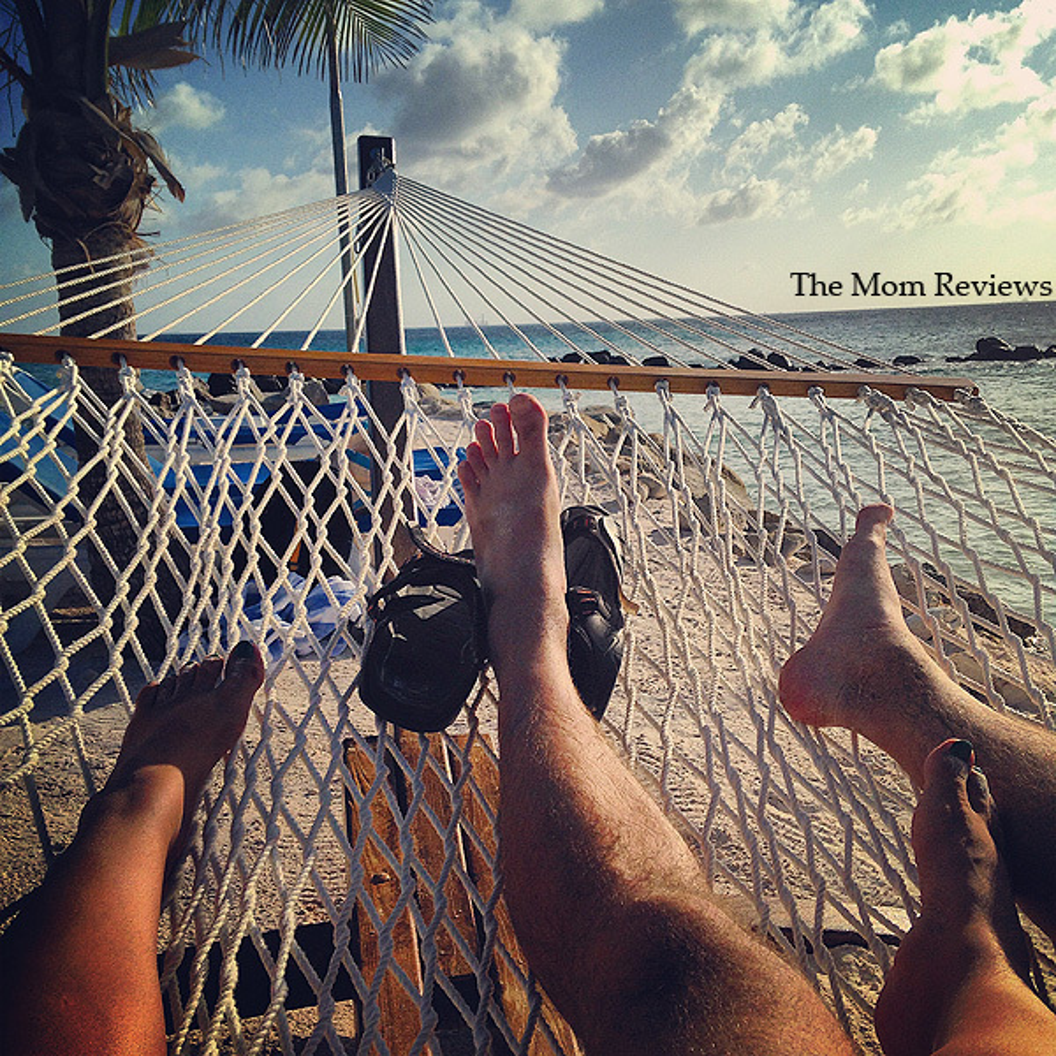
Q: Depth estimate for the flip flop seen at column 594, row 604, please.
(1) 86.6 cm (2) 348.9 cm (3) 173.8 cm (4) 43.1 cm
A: 1
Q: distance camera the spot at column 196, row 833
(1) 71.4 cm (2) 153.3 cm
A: 1
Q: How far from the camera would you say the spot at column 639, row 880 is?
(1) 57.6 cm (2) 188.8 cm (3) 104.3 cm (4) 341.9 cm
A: 1
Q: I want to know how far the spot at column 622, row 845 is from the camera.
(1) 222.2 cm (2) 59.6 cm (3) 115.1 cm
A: 2
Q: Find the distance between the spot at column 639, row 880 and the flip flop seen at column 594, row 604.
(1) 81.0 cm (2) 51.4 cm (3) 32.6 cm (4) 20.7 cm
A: 3
